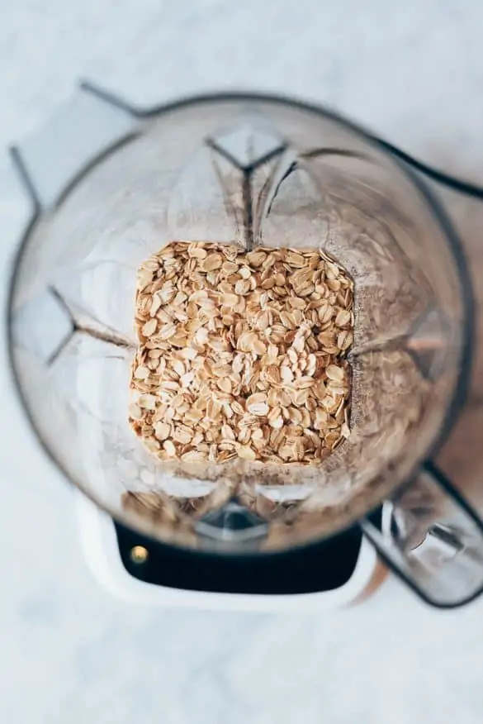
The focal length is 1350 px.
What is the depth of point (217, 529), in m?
0.604
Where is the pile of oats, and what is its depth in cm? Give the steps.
Pixel: (241, 354)
Edges: (137, 350), (343, 358)
Apparent size = sqrt((343 - 137)**2 + (358 - 350)**2) = 206 px
Physical size ~ 10.3 cm
Distance from the camera = focal length * physical size / apparent size = 1350 * 10.3 / 206 = 67.5 cm
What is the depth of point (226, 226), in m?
0.681
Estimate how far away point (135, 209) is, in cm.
65.0
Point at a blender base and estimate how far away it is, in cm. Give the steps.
Pixel: (239, 583)
Edges: (85, 555), (377, 585)
Apparent size = sqrt((377 - 85)**2 + (585 - 555)**2) = 294 px
Physical size ~ 14.3 cm
Distance from the camera = focal length * physical size / apparent size = 1350 * 14.3 / 294 = 65.7 cm
